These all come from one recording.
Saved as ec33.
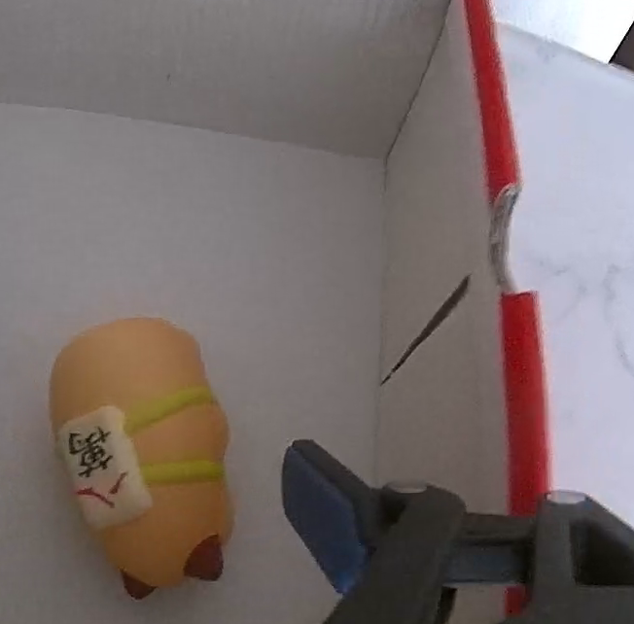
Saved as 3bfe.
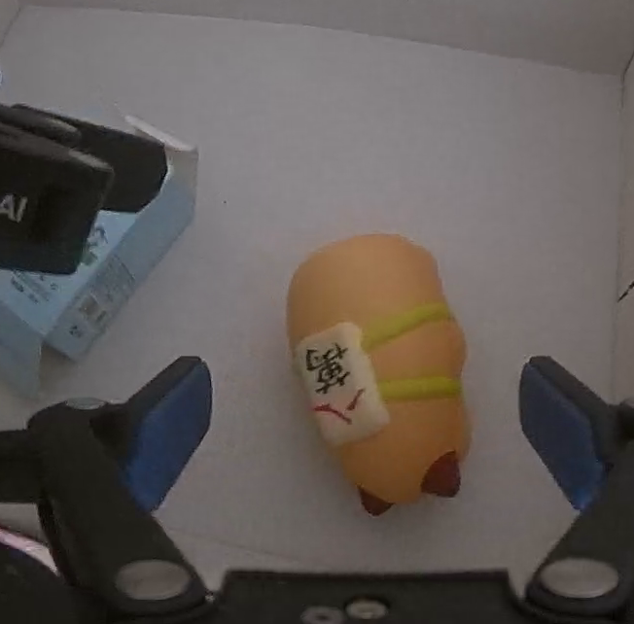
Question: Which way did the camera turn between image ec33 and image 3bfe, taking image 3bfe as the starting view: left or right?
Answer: right

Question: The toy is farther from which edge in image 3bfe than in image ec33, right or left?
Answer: left

